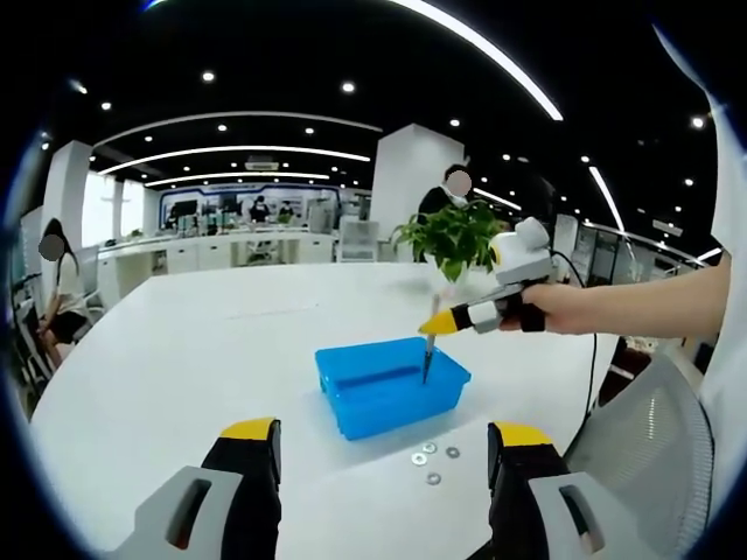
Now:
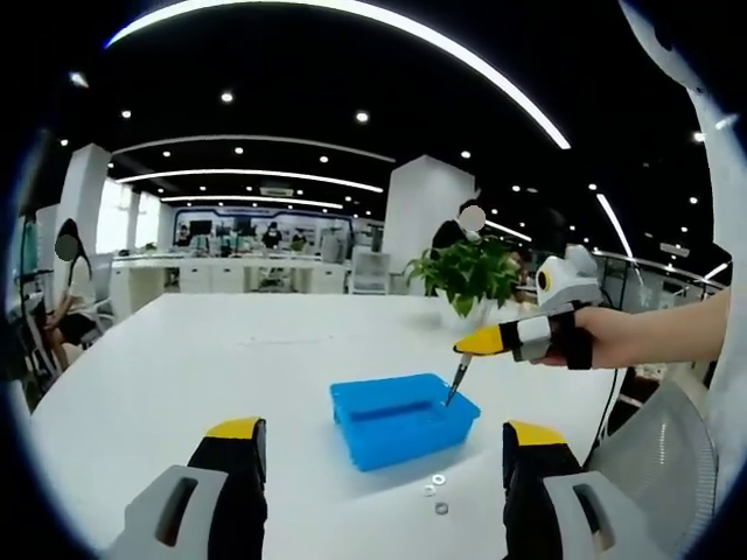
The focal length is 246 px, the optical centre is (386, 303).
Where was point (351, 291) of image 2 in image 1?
[339, 259]
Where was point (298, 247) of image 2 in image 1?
[285, 220]
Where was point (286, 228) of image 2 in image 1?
[273, 201]
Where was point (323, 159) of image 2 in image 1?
[309, 130]
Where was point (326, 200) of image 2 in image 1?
[312, 171]
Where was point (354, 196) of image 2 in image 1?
[340, 166]
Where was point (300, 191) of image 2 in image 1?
[286, 164]
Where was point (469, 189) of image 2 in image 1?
[458, 157]
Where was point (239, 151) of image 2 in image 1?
[223, 128]
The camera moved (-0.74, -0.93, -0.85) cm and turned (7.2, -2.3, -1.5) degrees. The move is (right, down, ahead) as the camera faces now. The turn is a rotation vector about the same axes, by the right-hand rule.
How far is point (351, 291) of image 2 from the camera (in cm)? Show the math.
Same point in image 1: (339, 259)
Lens distortion: small
With the camera's turn undone = (339, 259) rotated by (-7.2, 2.3, 1.5) degrees = (351, 289)
Parallax in y = 289 - 291 = -2 px, too small to triangulate
Depth by eye ≈ 297.6 cm
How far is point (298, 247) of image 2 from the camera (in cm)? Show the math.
Same point in image 1: (285, 220)
Lens distortion: too large to triangulate
Depth by eye ≈ 493.5 cm
